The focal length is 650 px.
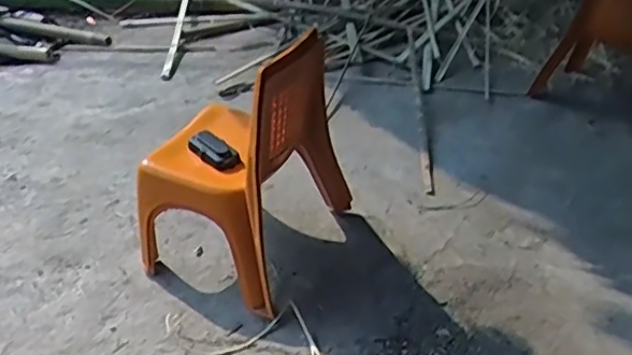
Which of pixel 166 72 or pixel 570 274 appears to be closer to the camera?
pixel 570 274

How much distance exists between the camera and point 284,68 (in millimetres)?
1066

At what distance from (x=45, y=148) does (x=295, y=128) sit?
2.683ft

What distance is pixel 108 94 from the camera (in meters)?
2.15

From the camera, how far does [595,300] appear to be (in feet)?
4.49

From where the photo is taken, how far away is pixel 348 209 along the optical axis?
149.6cm

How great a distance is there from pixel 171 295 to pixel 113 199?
1.304ft

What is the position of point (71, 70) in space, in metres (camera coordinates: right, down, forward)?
(-0.885, -0.387, 2.358)

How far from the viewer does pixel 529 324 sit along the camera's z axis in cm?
124.6

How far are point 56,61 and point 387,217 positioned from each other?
158.5cm

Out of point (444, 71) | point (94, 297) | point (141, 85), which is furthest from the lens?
point (444, 71)

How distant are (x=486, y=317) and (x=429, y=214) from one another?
1.186 ft

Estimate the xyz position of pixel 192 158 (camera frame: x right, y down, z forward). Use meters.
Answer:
(-0.235, -0.036, 1.244)

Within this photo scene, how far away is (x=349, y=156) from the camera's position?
1731 millimetres

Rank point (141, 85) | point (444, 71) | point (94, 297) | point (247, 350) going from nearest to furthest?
point (247, 350)
point (94, 297)
point (141, 85)
point (444, 71)

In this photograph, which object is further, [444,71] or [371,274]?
[444,71]

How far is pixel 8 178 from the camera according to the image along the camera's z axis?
1631 mm

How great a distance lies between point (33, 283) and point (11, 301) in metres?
0.06

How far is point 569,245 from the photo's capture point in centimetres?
153.9

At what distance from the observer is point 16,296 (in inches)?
48.83

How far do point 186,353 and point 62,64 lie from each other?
167.1 cm

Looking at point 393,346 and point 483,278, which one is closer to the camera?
point 393,346

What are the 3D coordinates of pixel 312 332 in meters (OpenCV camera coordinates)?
(-0.006, 0.263, 1.102)
